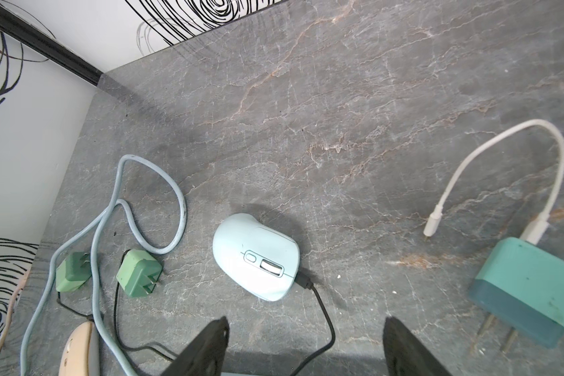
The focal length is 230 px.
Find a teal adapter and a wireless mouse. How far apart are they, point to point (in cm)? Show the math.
Teal adapter: pixel (528, 287), depth ≈ 13.3 cm
Wireless mouse: pixel (256, 254), depth ≈ 20.7 cm
Offset across the image ≈ 17.6 cm
Depth offset = 20.7 - 13.3 = 7.4 cm
Total distance = √(offset across the image² + depth offset²) = √(17.6² + 7.4²) = 19.1 cm
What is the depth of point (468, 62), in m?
0.204
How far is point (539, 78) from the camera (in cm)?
17.8
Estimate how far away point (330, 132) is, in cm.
24.5
